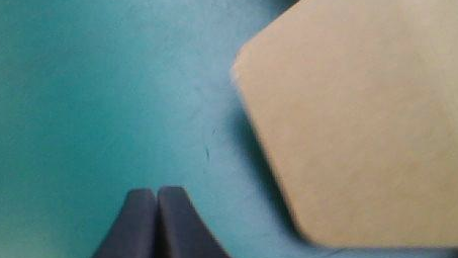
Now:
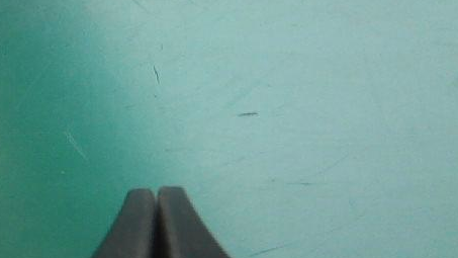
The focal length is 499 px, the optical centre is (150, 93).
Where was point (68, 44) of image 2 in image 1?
[139, 115]
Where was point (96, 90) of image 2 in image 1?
[158, 158]
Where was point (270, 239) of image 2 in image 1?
out of view
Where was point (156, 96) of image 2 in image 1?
[203, 171]
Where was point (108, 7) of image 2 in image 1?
[173, 89]
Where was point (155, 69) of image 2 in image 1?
[205, 148]
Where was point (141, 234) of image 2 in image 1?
on the gripper
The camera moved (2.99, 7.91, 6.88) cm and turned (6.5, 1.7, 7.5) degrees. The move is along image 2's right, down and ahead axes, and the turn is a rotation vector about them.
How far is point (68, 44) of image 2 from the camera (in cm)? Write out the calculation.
Match in image 1: (139, 115)
Lens distortion: small
Corrected for the turn = (139, 115) rotated by (-6.5, -1.7, -7.5) degrees = (131, 174)
Shift in y = 174 - 44 = 130 px
Pixels from centre = 174 - 93 = 81 px
Depth = (focal length · move down - pixels from centre · move ahead) / shift = (499 · 7.91 - 81 · 6.88) / 130 = (3947.09 - 557.28) / 130 = 3389.81 / 130 = 26.1 cm
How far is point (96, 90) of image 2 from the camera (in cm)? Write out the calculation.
Match in image 1: (158, 158)
Lens distortion: small
Corrected for the turn = (158, 158) rotated by (-6.5, -1.7, -7.5) degrees = (156, 216)
Shift in y = 216 - 90 = 126 px
Pixels from centre = 216 - 93 = 123 px
Depth = (focal length · move down - pixels from centre · move ahead) / shift = (499 · 7.91 - 123 · 6.88) / 126 = (3947.09 - 846.24) / 126 = 3100.85 / 126 = 24.6 cm
